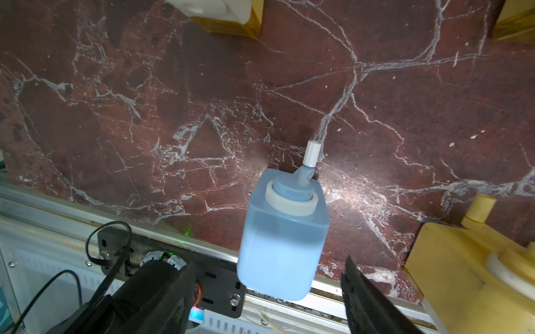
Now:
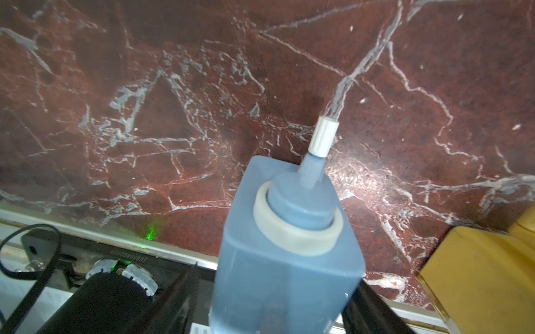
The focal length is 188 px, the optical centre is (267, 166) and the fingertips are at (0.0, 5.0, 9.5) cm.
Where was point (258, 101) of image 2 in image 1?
[269, 132]
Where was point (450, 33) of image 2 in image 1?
[390, 87]
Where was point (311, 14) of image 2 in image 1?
[300, 80]
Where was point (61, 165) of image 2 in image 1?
[134, 178]
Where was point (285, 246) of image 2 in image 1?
[283, 210]
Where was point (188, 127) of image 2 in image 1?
[222, 150]
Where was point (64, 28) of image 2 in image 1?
[153, 93]
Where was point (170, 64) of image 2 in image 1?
[214, 111]
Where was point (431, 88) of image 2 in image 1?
[384, 120]
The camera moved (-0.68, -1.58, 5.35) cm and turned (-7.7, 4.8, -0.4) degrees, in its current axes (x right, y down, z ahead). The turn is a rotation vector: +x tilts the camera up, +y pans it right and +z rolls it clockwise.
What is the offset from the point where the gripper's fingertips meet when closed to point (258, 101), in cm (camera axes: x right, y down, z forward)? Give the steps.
Same point in image 1: (269, 132)
Lens distortion: small
Without the rotation = (269, 132) rotated by (7.7, -4.8, 0.4) degrees = (253, 105)
Parallax in x = 253 − 258 = -5 px, too small to triangulate
Depth ≈ 11.6 cm
Right of the camera ≈ -0.5 cm
Down from the camera ≈ -3.8 cm
Offset = (right, down, depth) − fingertips = (-0.5, -3.8, 11.6) − (0.0, 5.0, 9.5) = (-0.5, -8.8, 2.1) cm
Between the fingers? no
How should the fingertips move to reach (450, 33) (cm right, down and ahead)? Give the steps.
Same point in image 1: (390, 87)
Lens distortion: small
Without the rotation = (390, 87) rotated by (7.7, -4.8, 0.4) degrees = (376, 61)
Parallax in x = 376 − 450 = -74 px
Pixels from centre = 376 − 267 = 109 px
Depth = (focal length × move right − pixels from centre × move ahead) / parallax = (188 × (-0.68) − 109 × 5.35) / (-74) = (-127.84 − 583.15) / (-74) = -710.99 / (-74) = 9.6 cm
Right of the camera ≈ 9.4 cm
Down from the camera ≈ -6.4 cm
Offset = (right, down, depth) − fingertips = (9.4, -6.4, 9.6) − (0.0, 5.0, 9.5) = (9.4, -11.4, 0.1) cm
Between the fingers? no
